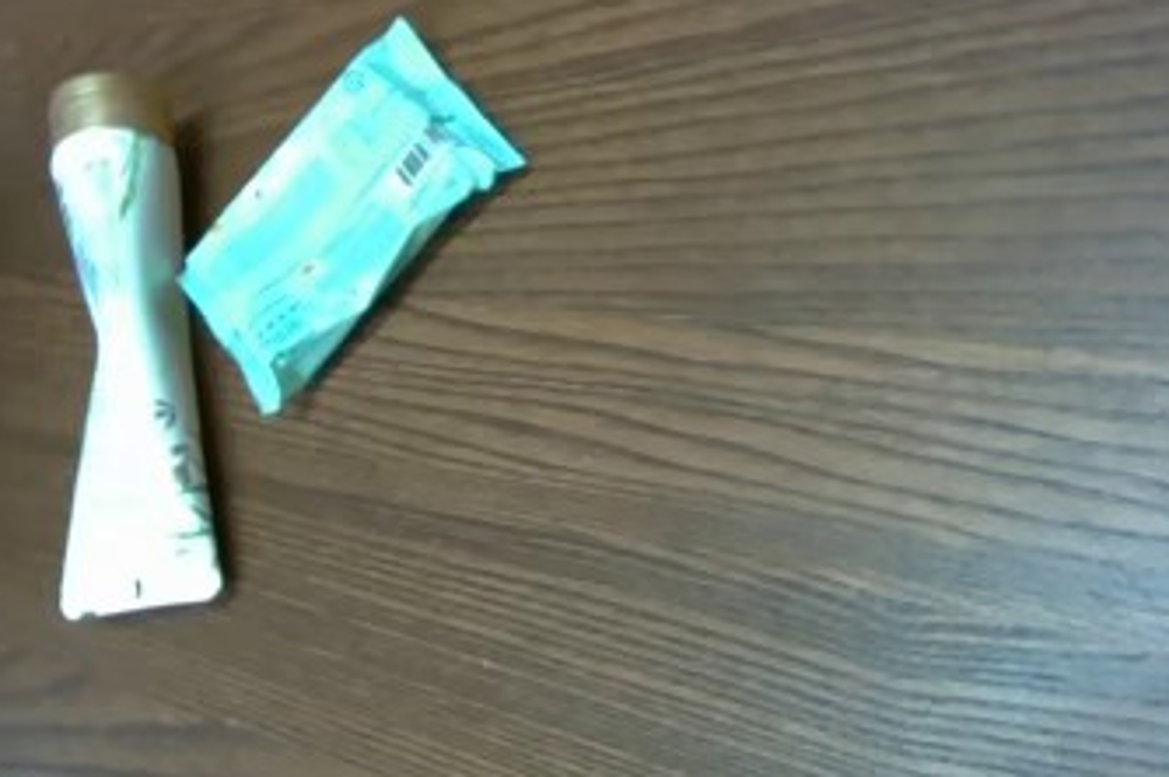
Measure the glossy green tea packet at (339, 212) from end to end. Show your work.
Actual size ≈ 12.4 cm
Edge pixels: (217, 335), (460, 92)
Size in the image = √((460 - 217)² + (335 - 92)²) = 344 px
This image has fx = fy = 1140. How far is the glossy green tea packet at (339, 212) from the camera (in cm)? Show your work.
Distance from the camera = focal length · actual size / size in the image = 1140 · 12.4 / 344 = 41.1 cm
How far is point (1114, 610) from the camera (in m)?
0.277
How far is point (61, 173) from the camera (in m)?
0.449
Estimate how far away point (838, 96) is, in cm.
34.4
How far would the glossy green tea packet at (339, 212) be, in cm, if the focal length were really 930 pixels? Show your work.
Distance from the camera = focal length · actual size / size in the image = 930 · 12.4 / 344 = 33.5 cm
